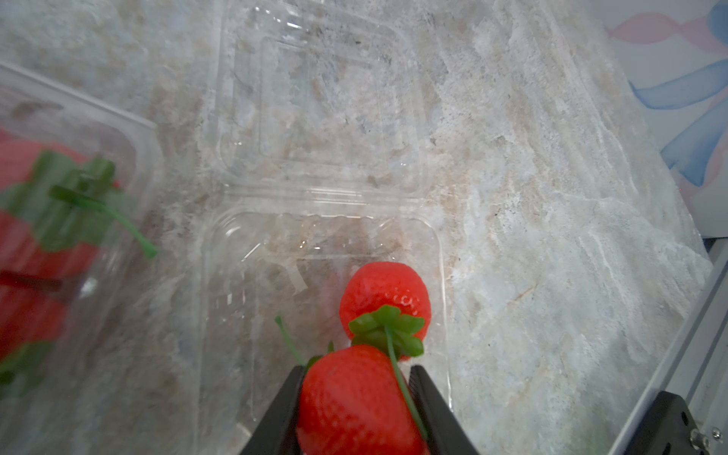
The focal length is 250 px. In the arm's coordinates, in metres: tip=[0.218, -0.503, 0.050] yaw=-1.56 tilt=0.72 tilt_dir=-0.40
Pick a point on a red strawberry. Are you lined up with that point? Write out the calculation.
Red strawberry: pixel (355, 418)
Where the gripper would land if lowered straight down: (358, 375)
Offset right in the image ≈ -0.010 m
Offset up in the image ≈ -0.002 m
Image right, in the arm's axes = (cos(yaw), sin(yaw)) = (cos(-1.56), sin(-1.56)) = (0.011, -1.000)
Image up, in the arm's axes = (-sin(yaw), cos(yaw)) = (1.000, 0.011)
Move = offset right × image right + offset up × image up = -0.010 × (0.011, -1.000) + (-0.002) × (1.000, 0.011) = (-0.002, 0.010) m
Target = tip + move = (0.218, -0.503) + (-0.002, 0.010) = (0.216, -0.493) m
Distance to move = √((-0.002)² + 0.010²) = 0.010 m
Lined up (within 0.02 m)? 0.010 < 0.02, so yes
